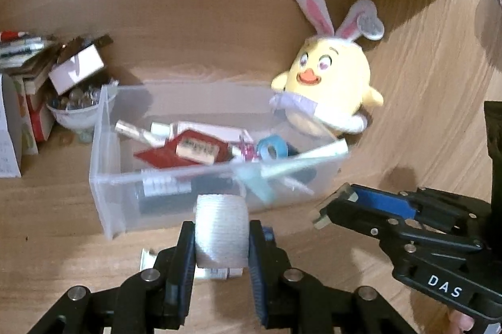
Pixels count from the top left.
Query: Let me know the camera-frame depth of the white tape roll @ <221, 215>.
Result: 113 millimeters
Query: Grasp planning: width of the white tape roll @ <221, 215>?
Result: 24 millimeters
